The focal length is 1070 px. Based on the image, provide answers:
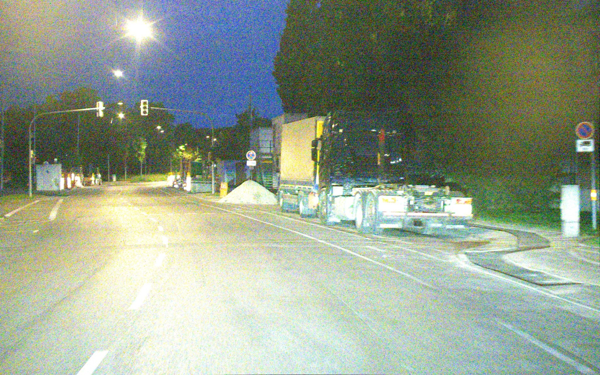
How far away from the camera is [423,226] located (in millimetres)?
30209

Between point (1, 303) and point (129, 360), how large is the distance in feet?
18.7

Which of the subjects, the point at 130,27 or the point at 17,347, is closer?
the point at 17,347

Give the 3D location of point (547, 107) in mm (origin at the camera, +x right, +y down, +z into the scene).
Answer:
(8515, -2580, 36601)

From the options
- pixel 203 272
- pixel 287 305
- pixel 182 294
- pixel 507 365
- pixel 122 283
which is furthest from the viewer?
pixel 203 272

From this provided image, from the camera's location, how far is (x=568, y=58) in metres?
38.8

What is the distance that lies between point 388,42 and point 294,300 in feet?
123

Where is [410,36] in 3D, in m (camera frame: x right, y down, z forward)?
(5.57, -7.29, 53.16)

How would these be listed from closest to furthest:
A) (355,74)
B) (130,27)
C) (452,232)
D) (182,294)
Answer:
(182,294)
(452,232)
(130,27)
(355,74)

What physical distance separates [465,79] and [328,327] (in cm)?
3954

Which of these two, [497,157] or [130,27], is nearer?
[497,157]

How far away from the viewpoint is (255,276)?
17.1m

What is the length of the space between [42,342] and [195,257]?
426 inches

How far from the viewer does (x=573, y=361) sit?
938 centimetres

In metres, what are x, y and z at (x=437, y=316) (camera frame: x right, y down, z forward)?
(1.59, 1.50, 12.20)

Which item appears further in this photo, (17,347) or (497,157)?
(497,157)

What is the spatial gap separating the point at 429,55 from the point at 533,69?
9.97 meters

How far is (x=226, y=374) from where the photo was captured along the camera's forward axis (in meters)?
8.44

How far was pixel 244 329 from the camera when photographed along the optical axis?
36.0 ft

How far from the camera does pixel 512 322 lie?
11901 millimetres

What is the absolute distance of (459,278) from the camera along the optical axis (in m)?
17.2

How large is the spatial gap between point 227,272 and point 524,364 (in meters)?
9.23

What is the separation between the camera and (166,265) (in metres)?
19.3
